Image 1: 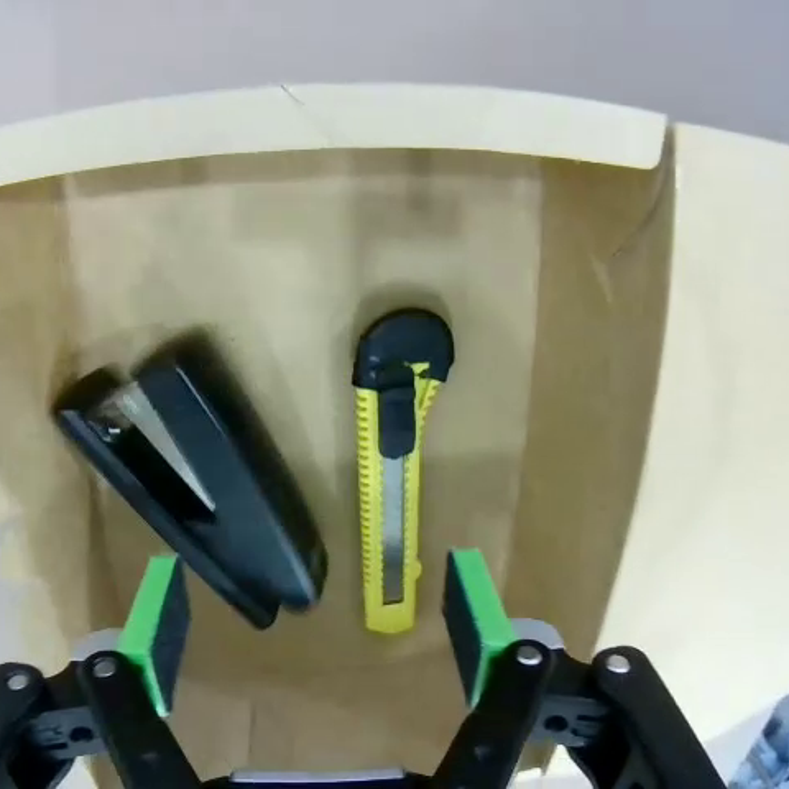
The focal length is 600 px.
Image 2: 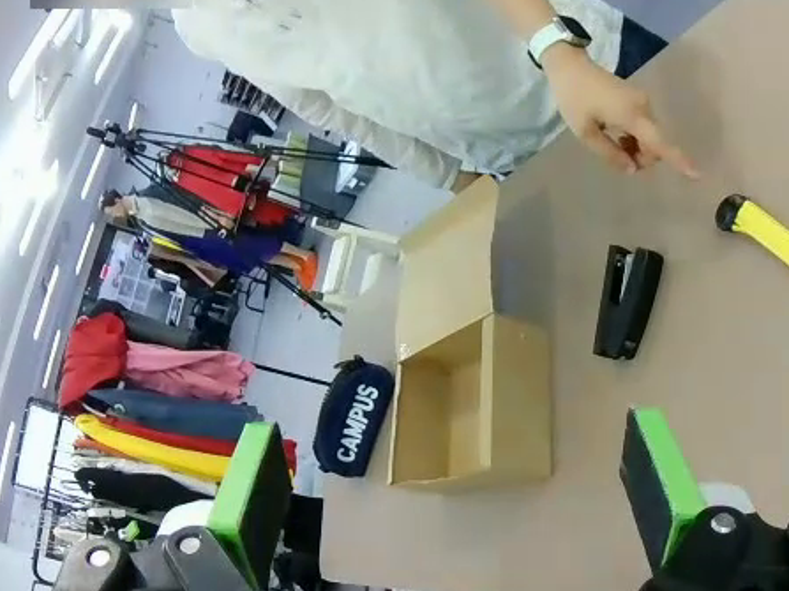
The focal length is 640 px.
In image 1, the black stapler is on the left.
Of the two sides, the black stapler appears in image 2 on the right.
